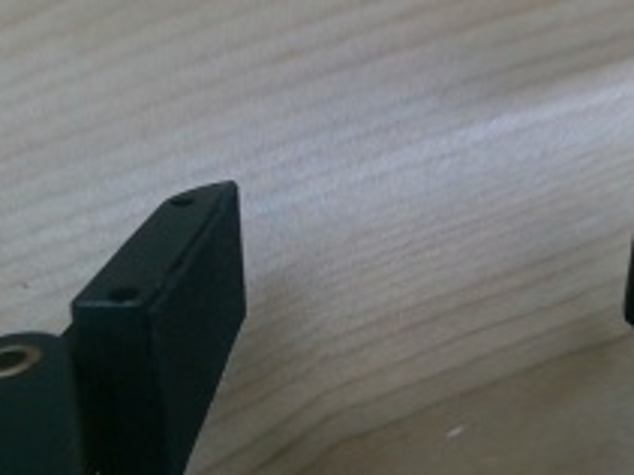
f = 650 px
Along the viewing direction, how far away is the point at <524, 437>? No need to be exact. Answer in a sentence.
The camera is 11 cm from the point at <524, 437>.
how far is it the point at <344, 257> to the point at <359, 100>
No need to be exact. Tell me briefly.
About 3 cm, straight-line.
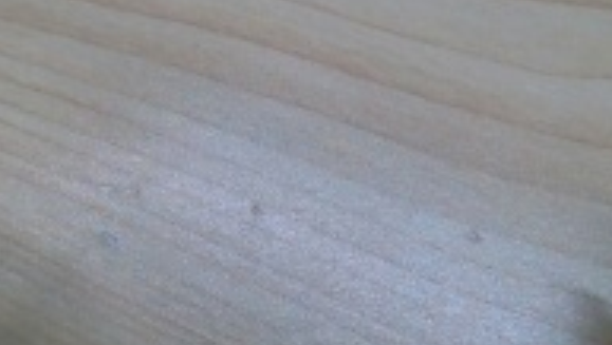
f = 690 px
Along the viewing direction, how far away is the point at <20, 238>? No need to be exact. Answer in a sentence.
The camera is 10 cm from the point at <20, 238>.
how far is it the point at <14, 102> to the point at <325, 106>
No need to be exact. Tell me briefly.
About 5 cm, straight-line.
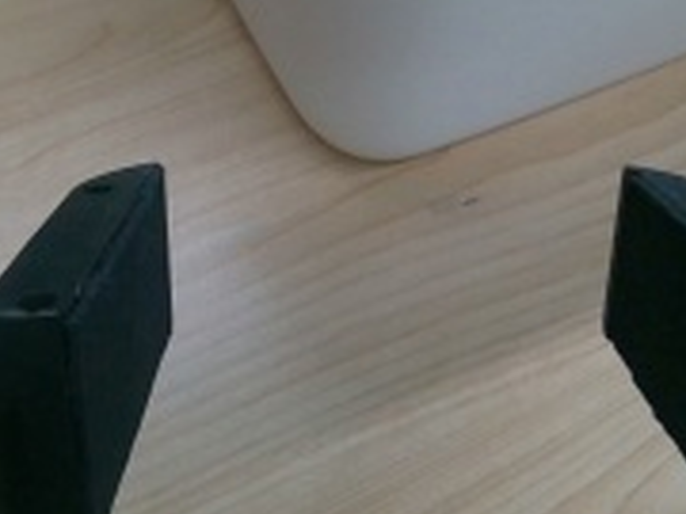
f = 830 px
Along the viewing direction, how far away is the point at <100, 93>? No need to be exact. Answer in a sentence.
The camera is 28 cm from the point at <100, 93>.
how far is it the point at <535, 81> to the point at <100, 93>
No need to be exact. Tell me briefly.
About 15 cm, straight-line.
